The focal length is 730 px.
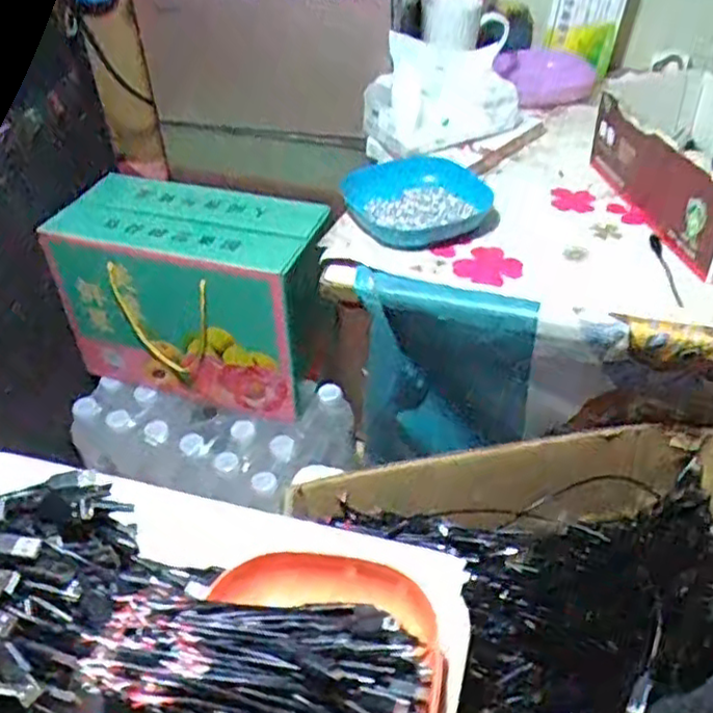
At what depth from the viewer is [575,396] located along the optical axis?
0.693 metres

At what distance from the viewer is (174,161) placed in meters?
0.959

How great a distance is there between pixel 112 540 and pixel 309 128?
552 millimetres

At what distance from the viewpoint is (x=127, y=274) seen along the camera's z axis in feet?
2.833

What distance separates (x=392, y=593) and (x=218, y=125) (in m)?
0.664

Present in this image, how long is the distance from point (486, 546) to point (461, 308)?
0.211 m

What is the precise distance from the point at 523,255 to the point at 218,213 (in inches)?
15.34

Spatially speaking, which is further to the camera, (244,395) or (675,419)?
(244,395)

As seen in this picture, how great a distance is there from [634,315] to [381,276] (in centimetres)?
22.0

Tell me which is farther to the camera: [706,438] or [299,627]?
[706,438]

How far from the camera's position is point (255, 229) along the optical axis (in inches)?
33.89

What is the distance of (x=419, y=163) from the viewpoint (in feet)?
2.451

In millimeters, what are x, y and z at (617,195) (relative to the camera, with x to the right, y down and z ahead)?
(271, -166, 755)

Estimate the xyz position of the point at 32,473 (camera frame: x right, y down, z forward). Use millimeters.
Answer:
(-240, 87, 541)

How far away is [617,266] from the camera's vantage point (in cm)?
66.1

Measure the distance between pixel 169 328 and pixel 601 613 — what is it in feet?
1.900

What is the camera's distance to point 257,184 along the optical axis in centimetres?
94.0

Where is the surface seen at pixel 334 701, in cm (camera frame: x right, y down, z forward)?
(-1.1, 17.3, 36.6)

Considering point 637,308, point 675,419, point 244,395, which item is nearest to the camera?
point 637,308

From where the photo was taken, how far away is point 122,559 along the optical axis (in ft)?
1.479

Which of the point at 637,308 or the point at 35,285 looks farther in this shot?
the point at 35,285

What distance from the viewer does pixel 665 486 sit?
72.7 centimetres

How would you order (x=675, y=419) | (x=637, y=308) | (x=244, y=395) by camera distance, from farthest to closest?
(x=244, y=395), (x=675, y=419), (x=637, y=308)
